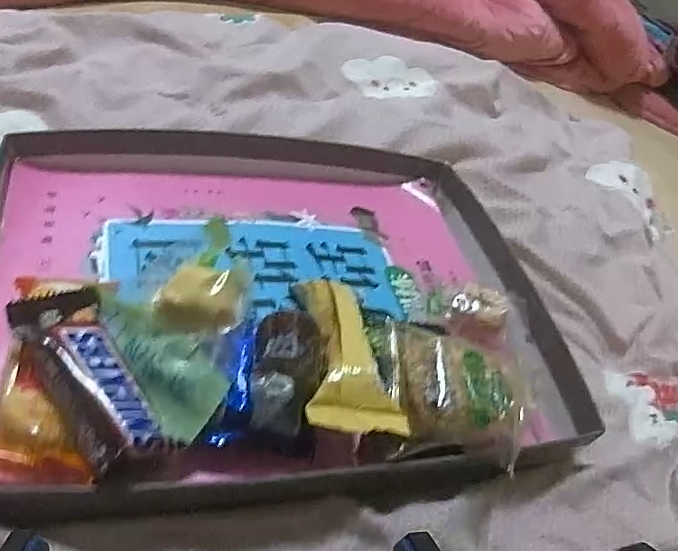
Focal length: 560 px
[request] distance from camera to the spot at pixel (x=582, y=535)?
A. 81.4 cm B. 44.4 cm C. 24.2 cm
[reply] C
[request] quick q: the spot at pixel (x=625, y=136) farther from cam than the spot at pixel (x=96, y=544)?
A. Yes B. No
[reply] A
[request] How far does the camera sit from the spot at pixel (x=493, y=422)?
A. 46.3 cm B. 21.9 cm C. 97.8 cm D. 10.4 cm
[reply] B
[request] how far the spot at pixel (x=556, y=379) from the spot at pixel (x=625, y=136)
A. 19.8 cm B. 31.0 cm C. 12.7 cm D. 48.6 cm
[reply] D
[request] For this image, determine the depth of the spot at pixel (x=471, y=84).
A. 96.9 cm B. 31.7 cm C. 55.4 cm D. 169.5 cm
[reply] C
